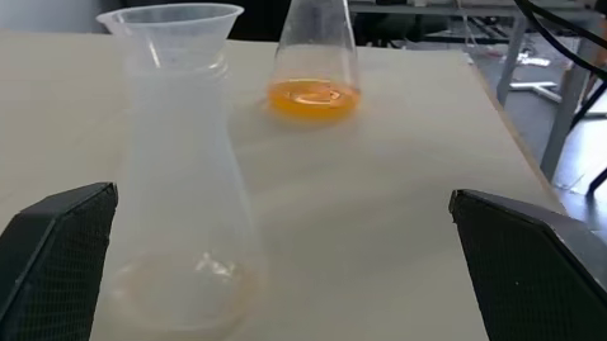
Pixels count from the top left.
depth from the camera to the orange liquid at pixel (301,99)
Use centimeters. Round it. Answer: 47 cm
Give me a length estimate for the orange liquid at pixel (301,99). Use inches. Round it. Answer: 3 in
